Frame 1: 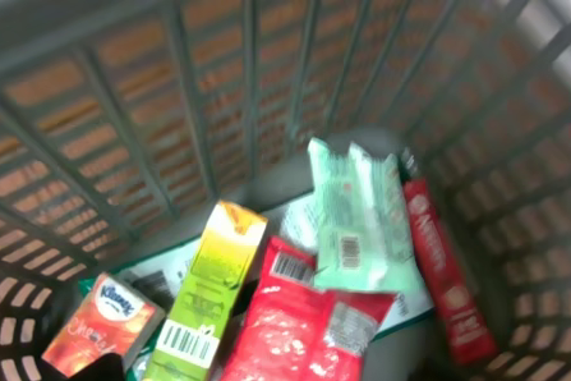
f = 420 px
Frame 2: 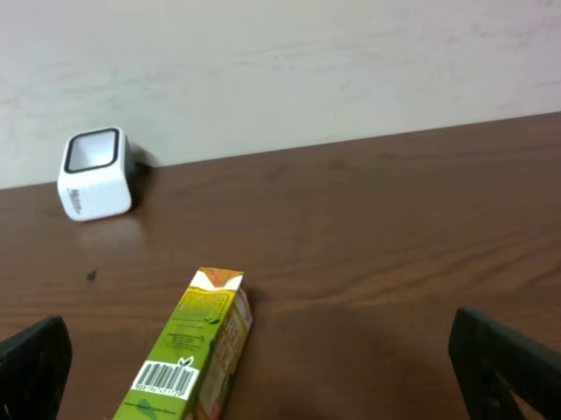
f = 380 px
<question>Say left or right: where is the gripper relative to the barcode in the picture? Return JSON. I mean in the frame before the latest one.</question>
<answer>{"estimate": "right"}</answer>
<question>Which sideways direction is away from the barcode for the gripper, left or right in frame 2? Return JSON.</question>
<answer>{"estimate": "right"}</answer>
